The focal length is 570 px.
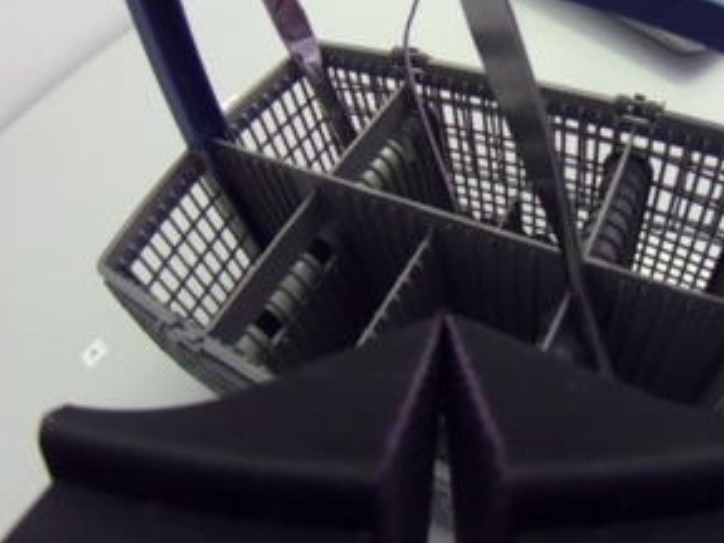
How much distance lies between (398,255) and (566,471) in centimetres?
17.3

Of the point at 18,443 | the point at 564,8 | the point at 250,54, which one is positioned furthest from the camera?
the point at 250,54

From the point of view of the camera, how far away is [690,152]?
0.612 feet

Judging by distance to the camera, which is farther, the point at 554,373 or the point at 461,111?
the point at 461,111

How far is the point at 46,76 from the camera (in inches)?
22.57

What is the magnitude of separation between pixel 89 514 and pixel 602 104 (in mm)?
208

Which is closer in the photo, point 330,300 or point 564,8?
point 330,300

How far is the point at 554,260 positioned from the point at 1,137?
0.617 metres

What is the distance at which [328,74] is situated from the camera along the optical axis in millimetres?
259

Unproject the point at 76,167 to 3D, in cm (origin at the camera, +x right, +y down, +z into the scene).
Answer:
(-25.8, -8.2, 46.0)

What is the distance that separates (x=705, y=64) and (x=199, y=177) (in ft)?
1.191

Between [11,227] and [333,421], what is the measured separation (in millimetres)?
493

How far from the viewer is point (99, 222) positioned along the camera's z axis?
1.341 feet

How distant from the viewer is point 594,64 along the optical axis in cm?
37.8

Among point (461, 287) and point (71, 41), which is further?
point (71, 41)

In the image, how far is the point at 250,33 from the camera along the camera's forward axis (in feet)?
1.695

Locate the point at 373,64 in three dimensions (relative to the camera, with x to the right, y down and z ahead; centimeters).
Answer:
(0.4, -9.3, 24.4)

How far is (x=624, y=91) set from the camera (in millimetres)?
354

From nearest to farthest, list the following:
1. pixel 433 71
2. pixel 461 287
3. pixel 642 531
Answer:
1. pixel 642 531
2. pixel 461 287
3. pixel 433 71

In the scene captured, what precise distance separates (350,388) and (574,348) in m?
0.125

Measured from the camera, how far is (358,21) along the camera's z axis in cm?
48.5

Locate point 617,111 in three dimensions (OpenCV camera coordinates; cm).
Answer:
(9.6, -5.9, 19.4)

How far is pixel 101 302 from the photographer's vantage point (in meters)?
0.361
